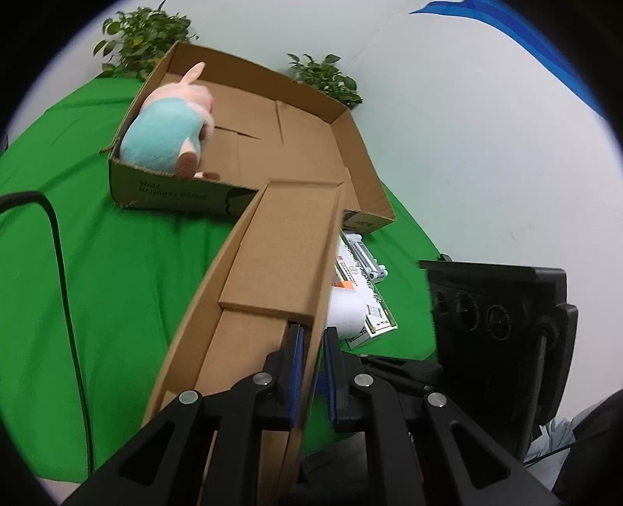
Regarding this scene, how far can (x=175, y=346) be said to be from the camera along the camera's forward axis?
4.51 inches

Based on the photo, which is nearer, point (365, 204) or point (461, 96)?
point (365, 204)

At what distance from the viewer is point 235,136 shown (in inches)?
13.25

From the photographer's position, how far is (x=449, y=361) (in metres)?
0.115

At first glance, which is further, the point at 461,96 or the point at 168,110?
the point at 461,96

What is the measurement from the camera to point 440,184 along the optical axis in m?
0.752

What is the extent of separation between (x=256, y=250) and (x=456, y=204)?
78.2 cm

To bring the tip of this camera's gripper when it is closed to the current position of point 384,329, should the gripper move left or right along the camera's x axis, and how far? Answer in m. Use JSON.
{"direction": "right", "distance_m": 0.082}

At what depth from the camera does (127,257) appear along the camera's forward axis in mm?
178

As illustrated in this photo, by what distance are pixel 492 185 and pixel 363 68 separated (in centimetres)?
97.1

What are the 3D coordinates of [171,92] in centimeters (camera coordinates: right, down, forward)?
(-16.6, -20.2, 18.5)

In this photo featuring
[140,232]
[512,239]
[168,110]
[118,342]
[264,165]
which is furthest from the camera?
[512,239]

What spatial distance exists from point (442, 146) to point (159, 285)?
3.081 feet

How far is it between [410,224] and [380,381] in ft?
2.450

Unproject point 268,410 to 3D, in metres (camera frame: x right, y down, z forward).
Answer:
(-0.015, 0.046, 0.068)

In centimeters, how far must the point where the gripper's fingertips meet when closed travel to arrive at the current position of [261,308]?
3.7

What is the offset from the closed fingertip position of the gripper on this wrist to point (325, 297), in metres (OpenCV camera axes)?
(0.006, -0.018, 0.010)

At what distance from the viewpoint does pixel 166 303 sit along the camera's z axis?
182 mm

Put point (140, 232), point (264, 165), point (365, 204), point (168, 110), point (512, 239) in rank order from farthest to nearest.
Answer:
point (512, 239) > point (365, 204) > point (264, 165) > point (140, 232) > point (168, 110)

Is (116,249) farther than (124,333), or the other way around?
(116,249)

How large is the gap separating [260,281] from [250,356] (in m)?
0.049

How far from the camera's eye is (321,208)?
18.9 centimetres

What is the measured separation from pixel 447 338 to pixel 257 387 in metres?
0.103

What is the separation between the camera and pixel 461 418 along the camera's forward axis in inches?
2.15

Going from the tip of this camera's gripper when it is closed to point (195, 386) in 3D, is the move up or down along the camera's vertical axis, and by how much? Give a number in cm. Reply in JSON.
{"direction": "down", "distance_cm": 3.7}

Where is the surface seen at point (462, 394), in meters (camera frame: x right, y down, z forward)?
(0.075, 0.065, 0.094)

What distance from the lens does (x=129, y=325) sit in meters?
0.151
